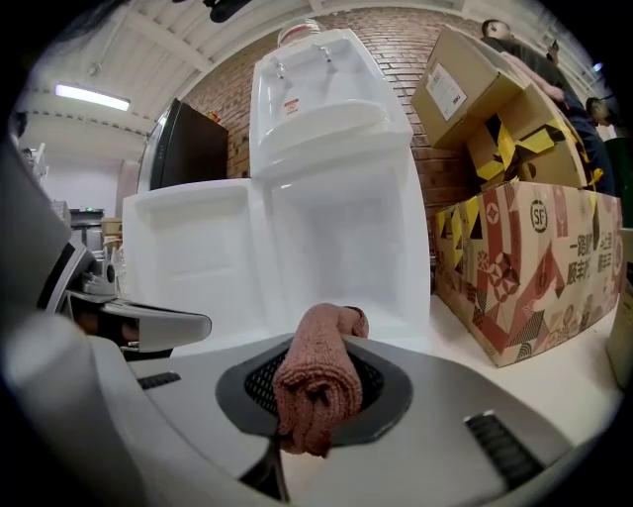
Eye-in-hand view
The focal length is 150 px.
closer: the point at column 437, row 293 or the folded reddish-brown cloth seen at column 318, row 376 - the folded reddish-brown cloth seen at column 318, row 376
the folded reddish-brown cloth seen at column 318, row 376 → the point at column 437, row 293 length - 62.2 cm
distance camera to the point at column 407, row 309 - 23.4 cm
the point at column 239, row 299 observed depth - 29.0 cm
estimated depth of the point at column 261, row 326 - 29.3 cm
